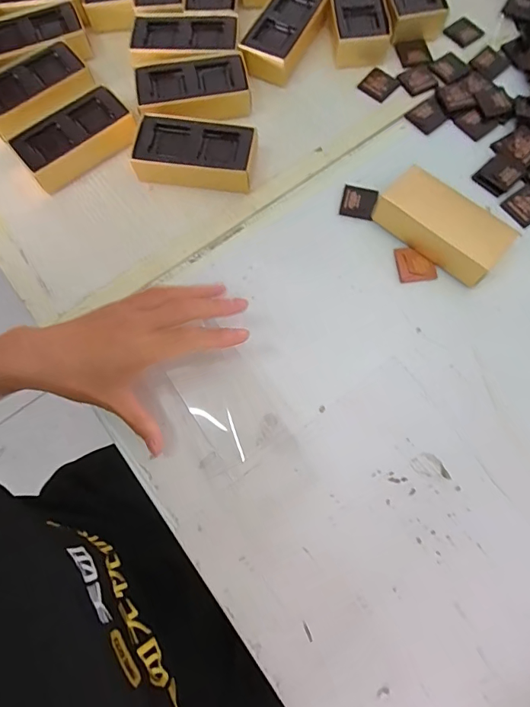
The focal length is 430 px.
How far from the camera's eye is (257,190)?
0.431m

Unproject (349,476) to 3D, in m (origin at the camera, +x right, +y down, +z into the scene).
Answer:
(0.067, 0.098, 0.345)

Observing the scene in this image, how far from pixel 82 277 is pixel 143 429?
168 mm

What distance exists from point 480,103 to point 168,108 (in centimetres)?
32.7

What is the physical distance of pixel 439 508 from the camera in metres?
0.337

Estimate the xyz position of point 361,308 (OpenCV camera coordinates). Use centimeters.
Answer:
(8.7, -4.0, 39.0)

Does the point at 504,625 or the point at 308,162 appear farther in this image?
the point at 308,162

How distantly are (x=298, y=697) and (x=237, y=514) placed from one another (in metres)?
0.127

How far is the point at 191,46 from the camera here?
467 millimetres

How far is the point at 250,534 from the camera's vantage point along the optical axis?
1.095 feet

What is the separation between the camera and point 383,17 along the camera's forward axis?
1.546 ft

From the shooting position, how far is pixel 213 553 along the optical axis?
0.330 meters

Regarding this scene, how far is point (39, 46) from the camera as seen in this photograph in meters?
0.468

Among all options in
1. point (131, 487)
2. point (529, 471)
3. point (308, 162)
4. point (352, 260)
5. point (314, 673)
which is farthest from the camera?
point (131, 487)

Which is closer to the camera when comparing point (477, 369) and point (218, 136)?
point (477, 369)

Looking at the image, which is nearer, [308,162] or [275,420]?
[275,420]

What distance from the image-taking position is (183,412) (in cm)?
35.5

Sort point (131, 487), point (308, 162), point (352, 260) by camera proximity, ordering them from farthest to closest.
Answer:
point (131, 487) → point (308, 162) → point (352, 260)

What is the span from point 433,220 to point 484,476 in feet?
0.728

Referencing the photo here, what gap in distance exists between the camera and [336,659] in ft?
1.007

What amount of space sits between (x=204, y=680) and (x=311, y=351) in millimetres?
324

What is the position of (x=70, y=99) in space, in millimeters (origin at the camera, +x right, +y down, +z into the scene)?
(-197, -257, 439)

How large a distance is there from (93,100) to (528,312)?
0.468 meters
